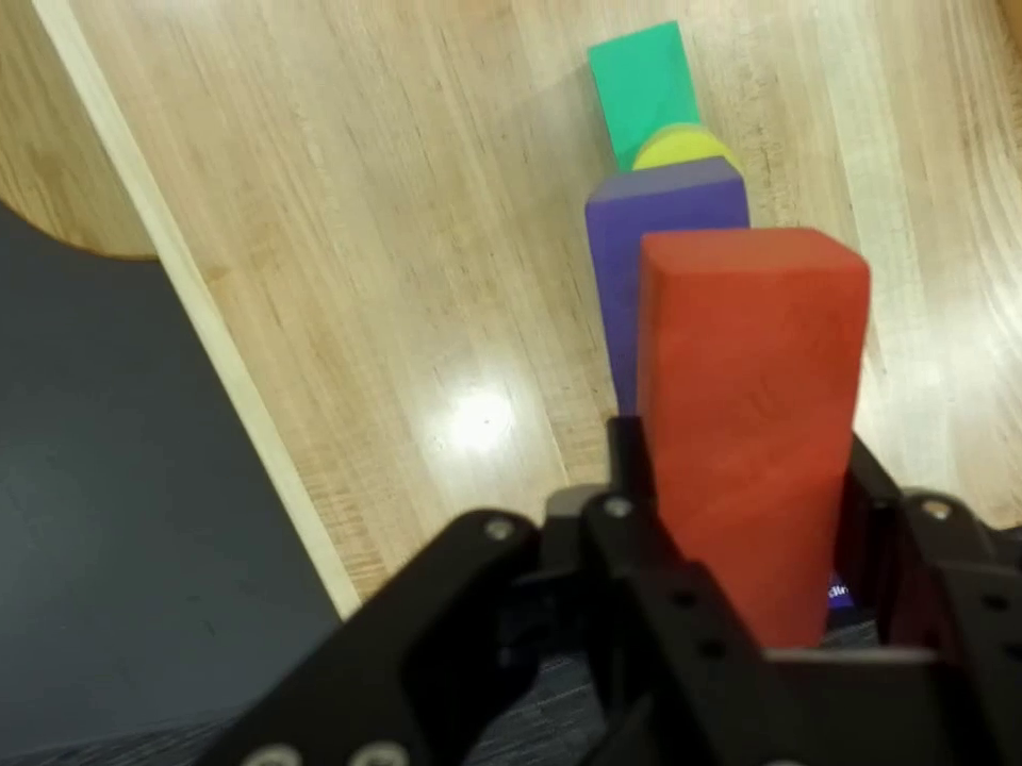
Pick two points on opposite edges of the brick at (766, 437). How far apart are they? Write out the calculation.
Actual size ≈ 3.7 cm
Edges: (645, 436), (852, 439)
Apparent size = √((852 - 645)² + (439 - 436)²) = 207 px
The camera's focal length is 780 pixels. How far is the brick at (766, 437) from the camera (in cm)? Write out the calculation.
Distance = focal length × actual size / apparent size = 780 × 3.7 / 207 = 13.9 cm
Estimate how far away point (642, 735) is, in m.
0.082
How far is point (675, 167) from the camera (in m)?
0.205
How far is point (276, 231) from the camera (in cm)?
42.3
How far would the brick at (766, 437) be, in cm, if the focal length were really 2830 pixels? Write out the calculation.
Distance = focal length × actual size / apparent size = 2830 × 3.7 / 207 = 50.6 cm
